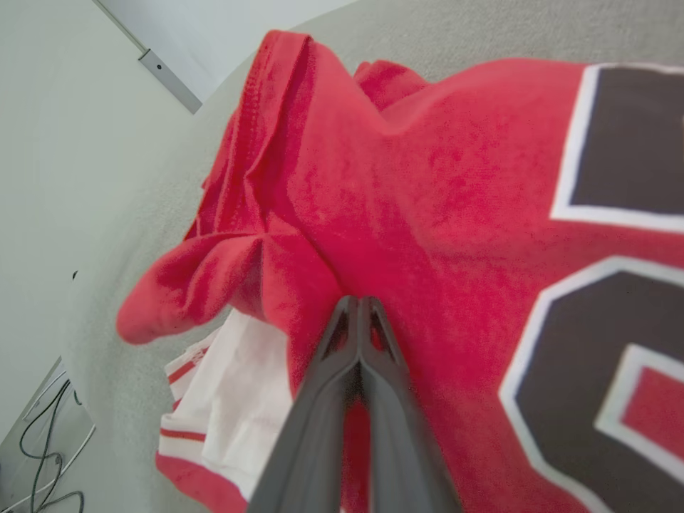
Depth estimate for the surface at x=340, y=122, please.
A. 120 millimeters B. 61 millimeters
A. 120 millimeters
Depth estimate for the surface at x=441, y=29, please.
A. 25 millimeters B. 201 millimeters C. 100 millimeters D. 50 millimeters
B. 201 millimeters
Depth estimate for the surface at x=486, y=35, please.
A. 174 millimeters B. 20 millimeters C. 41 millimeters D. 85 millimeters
A. 174 millimeters
